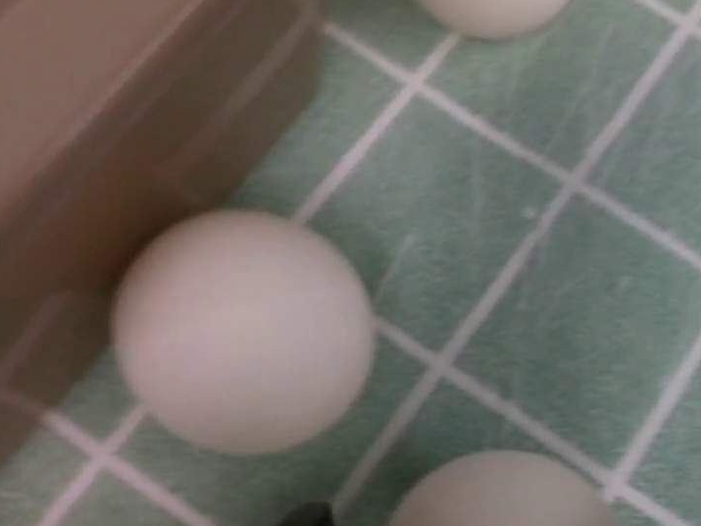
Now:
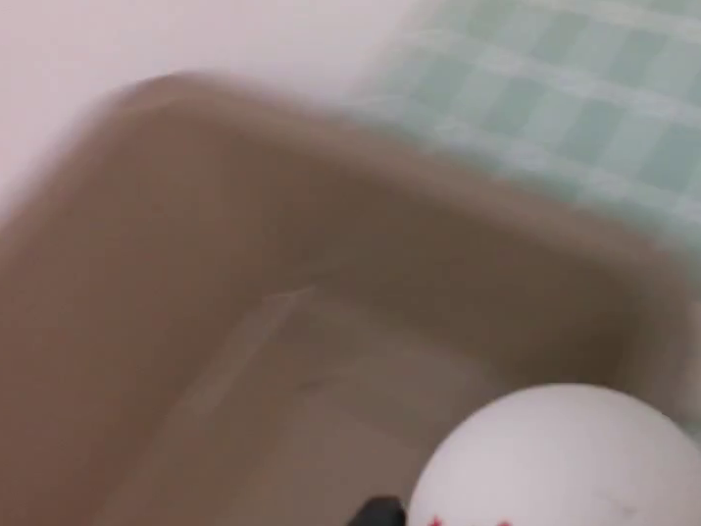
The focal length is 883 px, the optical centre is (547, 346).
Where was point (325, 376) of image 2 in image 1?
out of view
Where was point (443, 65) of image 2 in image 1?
out of view
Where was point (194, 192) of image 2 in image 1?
out of view
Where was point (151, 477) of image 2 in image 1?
out of view
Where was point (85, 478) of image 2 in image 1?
out of view
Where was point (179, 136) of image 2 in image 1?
out of view
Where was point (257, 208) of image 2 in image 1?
out of view
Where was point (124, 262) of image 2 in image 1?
out of view
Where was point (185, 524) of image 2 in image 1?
out of view
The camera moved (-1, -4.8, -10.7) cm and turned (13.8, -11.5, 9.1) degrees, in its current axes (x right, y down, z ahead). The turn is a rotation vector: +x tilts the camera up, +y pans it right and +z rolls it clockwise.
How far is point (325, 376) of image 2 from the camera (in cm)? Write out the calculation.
Match in image 1: out of view, so can't triangulate
Depth ≈ 33.6 cm
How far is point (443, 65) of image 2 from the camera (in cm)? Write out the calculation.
Match in image 1: out of view, so can't triangulate
Depth ≈ 41.8 cm
